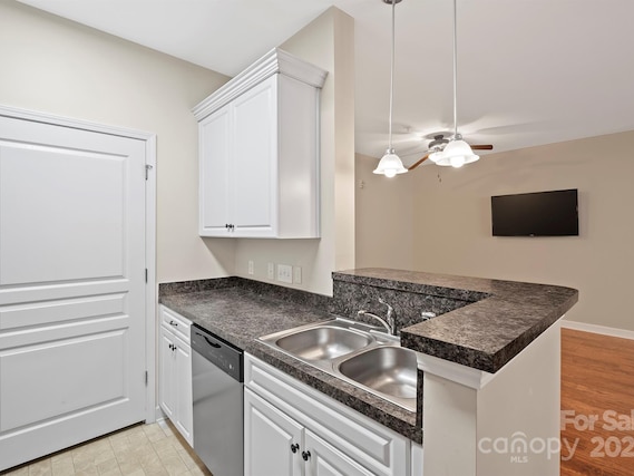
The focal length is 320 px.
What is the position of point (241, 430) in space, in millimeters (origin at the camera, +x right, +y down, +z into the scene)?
(-344, 876, 1469)

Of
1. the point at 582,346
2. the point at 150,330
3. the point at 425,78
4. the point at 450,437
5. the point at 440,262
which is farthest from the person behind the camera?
the point at 440,262

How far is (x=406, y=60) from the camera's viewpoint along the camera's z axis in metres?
2.51

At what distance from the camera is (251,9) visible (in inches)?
75.4

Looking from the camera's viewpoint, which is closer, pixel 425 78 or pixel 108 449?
pixel 108 449

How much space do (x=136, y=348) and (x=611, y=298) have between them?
17.9ft

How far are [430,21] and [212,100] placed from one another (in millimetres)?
1513

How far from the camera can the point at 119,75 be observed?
221 centimetres

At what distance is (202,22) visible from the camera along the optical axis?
80.9 inches

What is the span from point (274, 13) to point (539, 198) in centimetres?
450

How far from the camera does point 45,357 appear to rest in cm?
193

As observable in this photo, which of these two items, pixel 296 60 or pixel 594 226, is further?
pixel 594 226

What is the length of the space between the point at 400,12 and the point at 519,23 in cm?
80

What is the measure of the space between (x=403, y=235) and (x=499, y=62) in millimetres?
3953

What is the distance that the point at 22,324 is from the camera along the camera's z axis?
187 centimetres

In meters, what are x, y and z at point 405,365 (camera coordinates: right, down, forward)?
(0.38, 0.55, 1.38)

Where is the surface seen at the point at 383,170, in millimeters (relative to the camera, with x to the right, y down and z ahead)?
(419, -425, 2017)

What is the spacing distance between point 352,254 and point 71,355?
1853 mm

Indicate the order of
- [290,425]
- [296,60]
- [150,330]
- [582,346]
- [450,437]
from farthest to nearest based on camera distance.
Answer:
[582,346] → [150,330] → [296,60] → [290,425] → [450,437]

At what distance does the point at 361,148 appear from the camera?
17.0 ft

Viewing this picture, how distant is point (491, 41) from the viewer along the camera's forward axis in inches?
88.3

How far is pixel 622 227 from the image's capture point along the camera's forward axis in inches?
161
